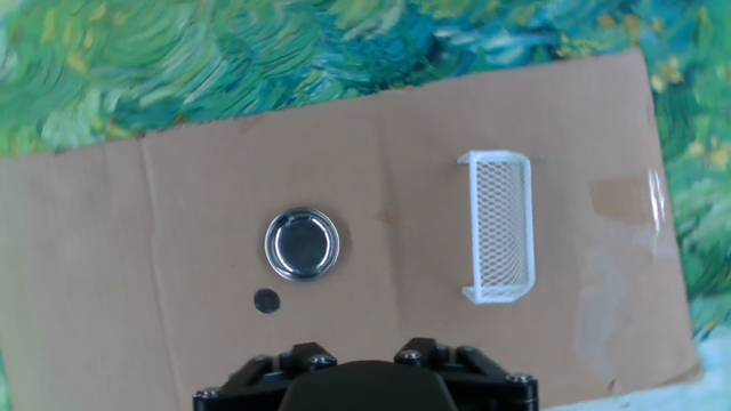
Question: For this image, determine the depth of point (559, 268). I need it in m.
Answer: I'd estimate 0.439 m.

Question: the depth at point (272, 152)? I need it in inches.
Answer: About 17.3 in from the camera.

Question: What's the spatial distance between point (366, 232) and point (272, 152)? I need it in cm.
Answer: Somewhere around 10.5 cm.

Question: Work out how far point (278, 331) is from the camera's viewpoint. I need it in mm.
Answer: Its depth is about 441 mm.

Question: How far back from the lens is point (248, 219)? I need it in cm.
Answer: Looks like 44.0 cm.

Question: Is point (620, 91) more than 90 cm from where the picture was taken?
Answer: no

